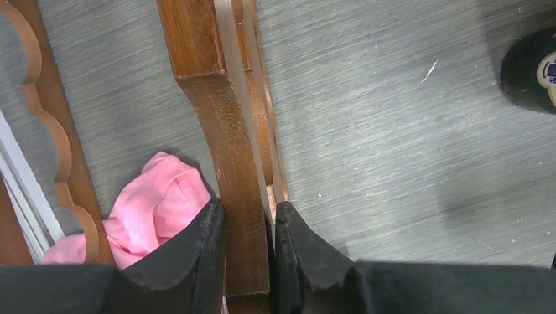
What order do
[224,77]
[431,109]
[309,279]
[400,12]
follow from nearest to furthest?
1. [309,279]
2. [224,77]
3. [400,12]
4. [431,109]

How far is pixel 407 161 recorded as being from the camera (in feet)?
1.23

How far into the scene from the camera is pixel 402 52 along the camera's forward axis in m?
0.35

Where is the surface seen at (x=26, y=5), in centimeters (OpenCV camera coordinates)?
(-23.7, -14.3, 32.5)

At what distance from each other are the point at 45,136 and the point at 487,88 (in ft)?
1.48

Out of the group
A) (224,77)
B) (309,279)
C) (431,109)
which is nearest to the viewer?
(309,279)

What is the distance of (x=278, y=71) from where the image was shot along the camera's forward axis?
354 mm

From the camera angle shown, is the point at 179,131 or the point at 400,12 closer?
the point at 400,12

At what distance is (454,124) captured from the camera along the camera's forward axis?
0.37m

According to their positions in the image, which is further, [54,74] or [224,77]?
[54,74]

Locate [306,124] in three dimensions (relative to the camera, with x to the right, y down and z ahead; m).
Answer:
(0.028, -0.033, 0.367)

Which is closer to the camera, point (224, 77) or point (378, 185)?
point (224, 77)

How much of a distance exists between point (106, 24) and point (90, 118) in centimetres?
9.7

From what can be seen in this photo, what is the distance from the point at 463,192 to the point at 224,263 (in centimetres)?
33.8

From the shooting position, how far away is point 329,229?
1.301 feet

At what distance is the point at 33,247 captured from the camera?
16.14 inches

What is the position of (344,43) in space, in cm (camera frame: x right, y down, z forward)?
(6.2, -10.8, 34.7)

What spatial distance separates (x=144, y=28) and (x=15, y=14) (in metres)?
0.12

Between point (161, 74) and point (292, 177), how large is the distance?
6.67 inches

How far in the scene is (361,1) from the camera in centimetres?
33.8

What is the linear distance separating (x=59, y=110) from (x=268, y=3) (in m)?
0.23

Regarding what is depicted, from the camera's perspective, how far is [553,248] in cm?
39.8

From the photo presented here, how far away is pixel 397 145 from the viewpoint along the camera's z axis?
1.221ft
